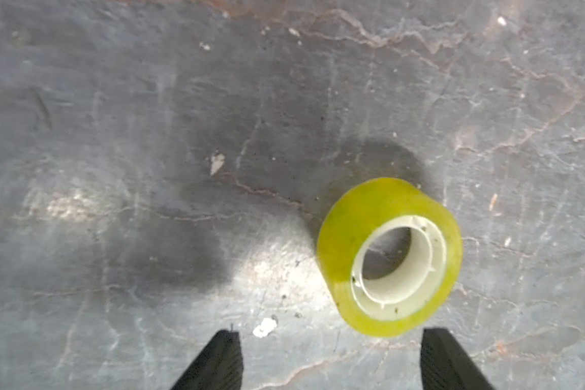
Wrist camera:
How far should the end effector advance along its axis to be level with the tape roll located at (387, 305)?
22 millimeters
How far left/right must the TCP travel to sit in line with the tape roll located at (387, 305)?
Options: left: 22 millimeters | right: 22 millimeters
right: 22 millimeters
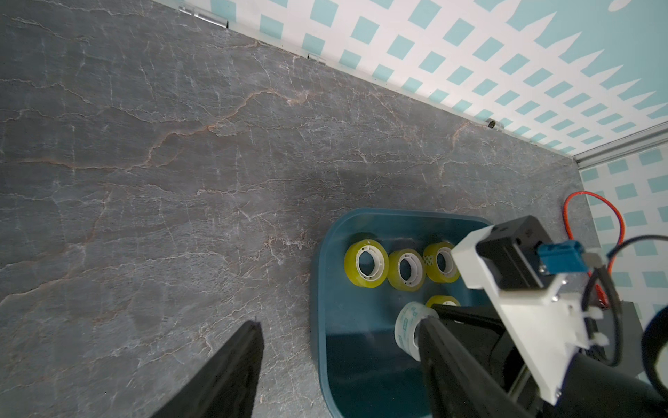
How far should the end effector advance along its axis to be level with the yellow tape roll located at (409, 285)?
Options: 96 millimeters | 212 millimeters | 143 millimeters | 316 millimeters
143 millimeters
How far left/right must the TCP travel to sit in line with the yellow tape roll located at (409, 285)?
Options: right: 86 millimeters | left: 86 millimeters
right: 86 millimeters
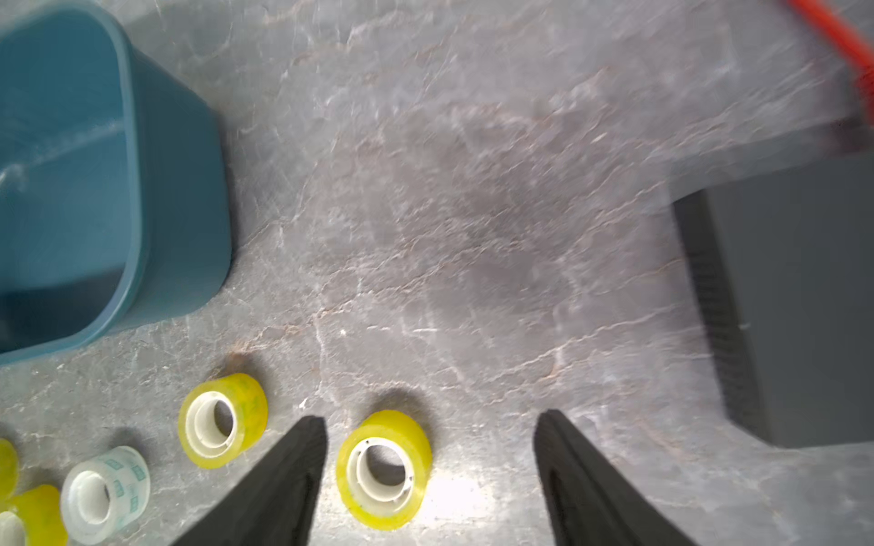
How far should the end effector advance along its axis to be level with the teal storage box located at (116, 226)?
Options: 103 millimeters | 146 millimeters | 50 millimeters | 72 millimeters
146 millimeters
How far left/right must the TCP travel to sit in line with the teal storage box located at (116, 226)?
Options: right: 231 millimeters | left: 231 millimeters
left: 231 millimeters
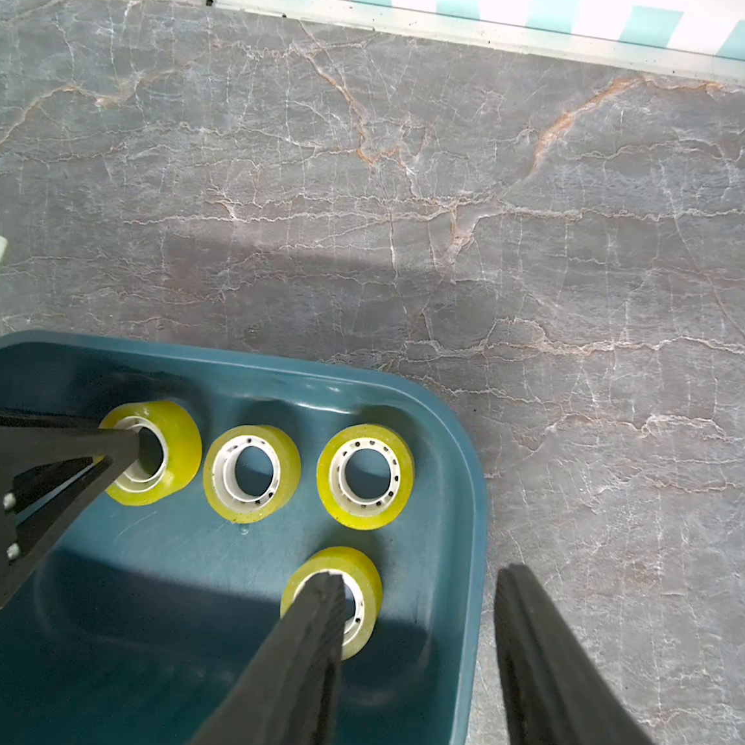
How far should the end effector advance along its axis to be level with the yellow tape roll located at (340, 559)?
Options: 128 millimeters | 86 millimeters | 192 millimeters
86 millimeters
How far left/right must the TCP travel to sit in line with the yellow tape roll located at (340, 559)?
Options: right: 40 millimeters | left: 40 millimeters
left: 40 millimeters
